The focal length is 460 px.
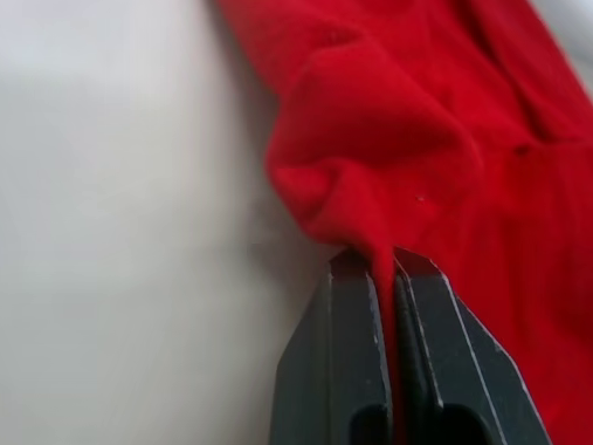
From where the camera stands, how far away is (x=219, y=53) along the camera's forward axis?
130 millimetres

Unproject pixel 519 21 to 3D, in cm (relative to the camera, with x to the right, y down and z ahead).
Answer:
(10.2, -9.2, 20.4)

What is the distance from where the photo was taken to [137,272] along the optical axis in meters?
0.095

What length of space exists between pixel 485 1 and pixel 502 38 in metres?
0.021

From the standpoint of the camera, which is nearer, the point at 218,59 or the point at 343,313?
the point at 343,313

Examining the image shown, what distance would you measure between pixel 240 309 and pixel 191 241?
0.018 m

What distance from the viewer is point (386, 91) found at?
100mm

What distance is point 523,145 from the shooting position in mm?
158

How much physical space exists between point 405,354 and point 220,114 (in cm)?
8.0

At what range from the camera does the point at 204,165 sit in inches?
4.38

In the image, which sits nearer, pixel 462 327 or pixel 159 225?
pixel 462 327

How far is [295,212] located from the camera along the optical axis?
3.59 inches

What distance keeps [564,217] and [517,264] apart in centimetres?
2.5

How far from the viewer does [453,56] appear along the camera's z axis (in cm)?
17.9

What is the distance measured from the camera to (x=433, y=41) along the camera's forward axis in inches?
7.02

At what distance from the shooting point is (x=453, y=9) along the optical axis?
0.196 metres

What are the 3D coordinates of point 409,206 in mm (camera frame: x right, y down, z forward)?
(25, -3, 102)

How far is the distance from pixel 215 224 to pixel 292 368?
50mm

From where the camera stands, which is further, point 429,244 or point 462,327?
point 429,244

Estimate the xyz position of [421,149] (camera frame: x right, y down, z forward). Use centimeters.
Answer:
(2.8, -1.7, 10.4)
